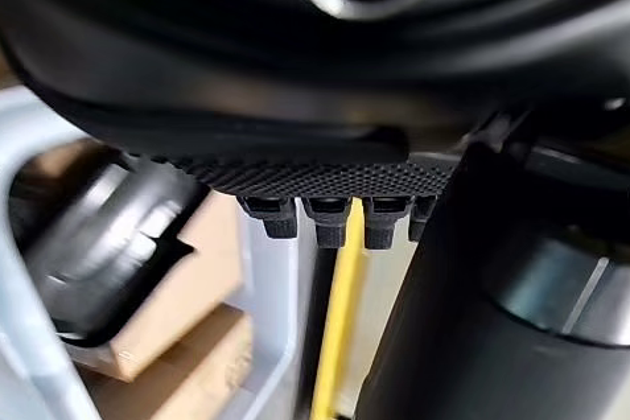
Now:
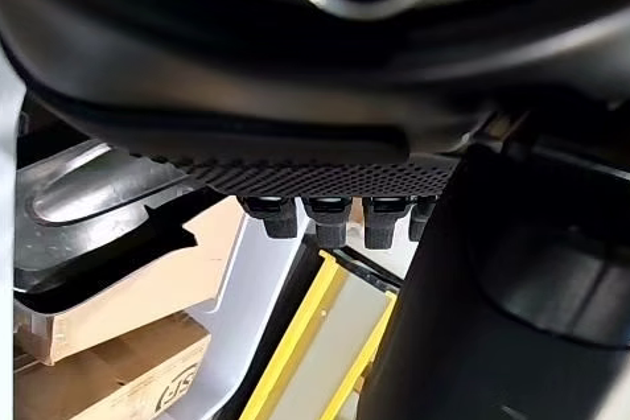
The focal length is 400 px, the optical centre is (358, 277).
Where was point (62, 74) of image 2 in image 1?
on the gripper
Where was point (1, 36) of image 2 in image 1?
on the gripper
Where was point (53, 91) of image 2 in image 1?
on the gripper
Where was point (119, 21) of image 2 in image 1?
on the gripper
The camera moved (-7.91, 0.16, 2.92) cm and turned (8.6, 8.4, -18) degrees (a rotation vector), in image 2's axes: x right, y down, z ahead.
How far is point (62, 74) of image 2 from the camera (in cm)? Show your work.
Match in image 1: it moves with the camera, so can't triangulate
Depth ≈ 5.2 cm
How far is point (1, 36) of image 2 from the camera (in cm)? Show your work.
Match in image 1: it moves with the camera, so can't triangulate
Depth ≈ 5.0 cm
